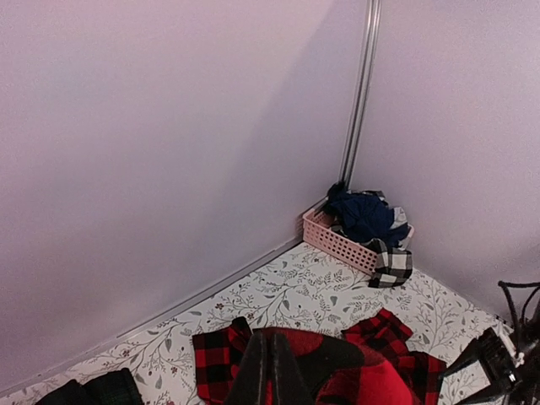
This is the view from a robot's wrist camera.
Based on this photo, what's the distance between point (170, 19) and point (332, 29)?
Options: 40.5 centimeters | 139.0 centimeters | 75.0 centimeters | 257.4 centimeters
40.5 centimeters
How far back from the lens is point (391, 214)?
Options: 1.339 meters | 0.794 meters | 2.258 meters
0.794 meters
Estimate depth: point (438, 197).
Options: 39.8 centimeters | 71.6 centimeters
71.6 centimeters
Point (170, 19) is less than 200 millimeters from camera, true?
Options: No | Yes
No
